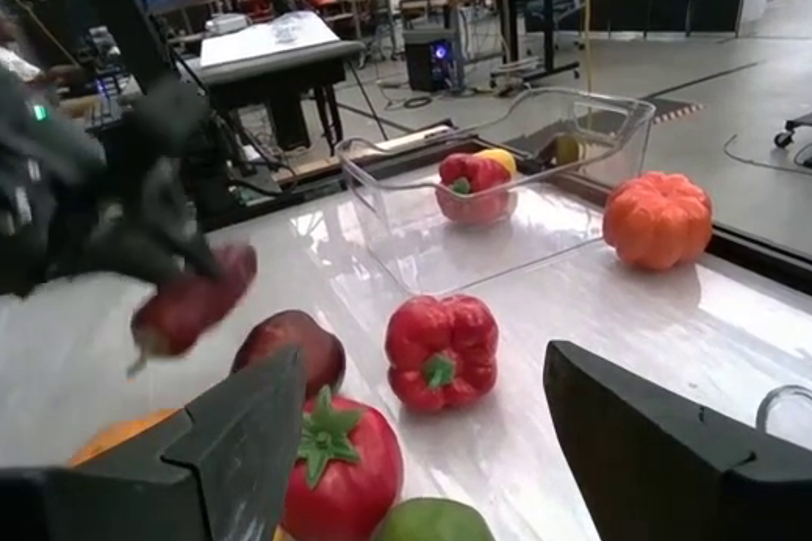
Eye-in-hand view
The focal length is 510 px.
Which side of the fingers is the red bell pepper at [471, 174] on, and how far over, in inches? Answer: right: 3.4 inches
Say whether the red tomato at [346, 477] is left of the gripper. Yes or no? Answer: yes
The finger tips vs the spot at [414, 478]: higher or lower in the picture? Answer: higher
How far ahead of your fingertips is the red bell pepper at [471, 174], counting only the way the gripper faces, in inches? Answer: 17.3 inches
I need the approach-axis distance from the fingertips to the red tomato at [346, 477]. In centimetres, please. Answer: 8.5 centimetres
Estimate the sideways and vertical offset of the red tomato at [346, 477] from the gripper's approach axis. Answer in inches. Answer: left: 1.0 inches, down: 4.2 inches
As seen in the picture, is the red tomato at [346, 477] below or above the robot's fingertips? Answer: below
